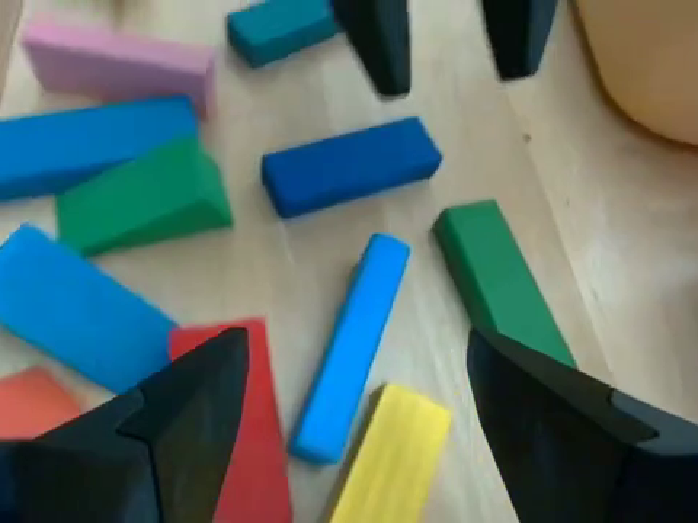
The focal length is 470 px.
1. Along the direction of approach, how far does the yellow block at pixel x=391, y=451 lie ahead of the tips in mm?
Around 17 mm forward.
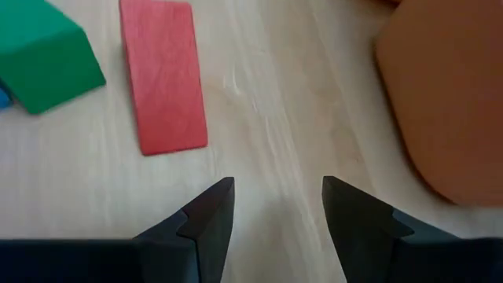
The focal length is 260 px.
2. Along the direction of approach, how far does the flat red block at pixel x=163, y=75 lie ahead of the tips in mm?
Around 15 mm forward.
